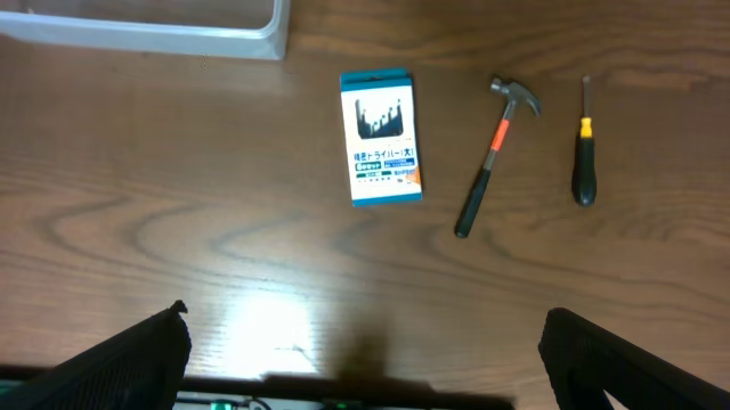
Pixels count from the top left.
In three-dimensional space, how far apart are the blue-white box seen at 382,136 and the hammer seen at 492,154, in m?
Best guess: 0.128 m.
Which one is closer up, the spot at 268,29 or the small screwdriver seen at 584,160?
The spot at 268,29 is nearer the lens.
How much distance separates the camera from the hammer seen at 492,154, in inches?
That's 16.6 in.
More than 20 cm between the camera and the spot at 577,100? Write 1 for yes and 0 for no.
1
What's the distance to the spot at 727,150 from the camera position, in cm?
Maybe 43.3 cm.
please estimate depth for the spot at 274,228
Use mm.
About 420 mm.
